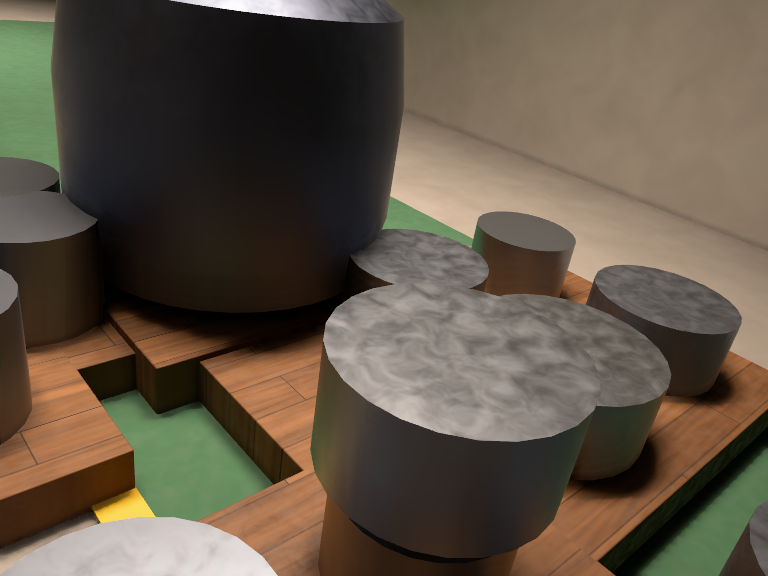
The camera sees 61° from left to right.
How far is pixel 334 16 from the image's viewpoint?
159.3cm

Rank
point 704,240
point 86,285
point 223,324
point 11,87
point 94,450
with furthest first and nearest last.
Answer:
1. point 11,87
2. point 704,240
3. point 223,324
4. point 86,285
5. point 94,450

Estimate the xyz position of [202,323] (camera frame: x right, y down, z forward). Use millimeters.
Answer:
(-523, 102, 1872)

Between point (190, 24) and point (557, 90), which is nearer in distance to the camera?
point (190, 24)

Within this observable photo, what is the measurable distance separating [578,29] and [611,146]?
791mm

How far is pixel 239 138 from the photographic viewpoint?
1.58 metres

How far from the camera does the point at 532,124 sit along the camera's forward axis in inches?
182.50

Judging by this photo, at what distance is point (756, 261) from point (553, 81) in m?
1.80

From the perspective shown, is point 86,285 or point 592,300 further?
point 592,300

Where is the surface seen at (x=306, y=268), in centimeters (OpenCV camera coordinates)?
(-22.0, -5.5, 184.8)

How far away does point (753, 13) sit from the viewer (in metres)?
3.47

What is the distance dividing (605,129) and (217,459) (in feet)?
11.57

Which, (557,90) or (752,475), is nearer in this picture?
(752,475)

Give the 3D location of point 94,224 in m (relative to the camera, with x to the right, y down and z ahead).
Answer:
(-0.770, -0.169, 1.728)

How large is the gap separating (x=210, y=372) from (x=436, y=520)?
0.96m

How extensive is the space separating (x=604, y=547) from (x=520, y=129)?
379.4 centimetres

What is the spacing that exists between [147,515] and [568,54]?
3.95 m

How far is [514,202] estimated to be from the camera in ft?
12.40

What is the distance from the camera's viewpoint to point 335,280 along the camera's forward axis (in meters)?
1.97

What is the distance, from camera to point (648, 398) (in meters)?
1.49

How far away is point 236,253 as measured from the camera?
172.4 cm

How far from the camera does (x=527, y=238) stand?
90.04 inches

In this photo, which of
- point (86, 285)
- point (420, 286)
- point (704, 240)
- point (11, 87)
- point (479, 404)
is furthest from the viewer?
point (11, 87)
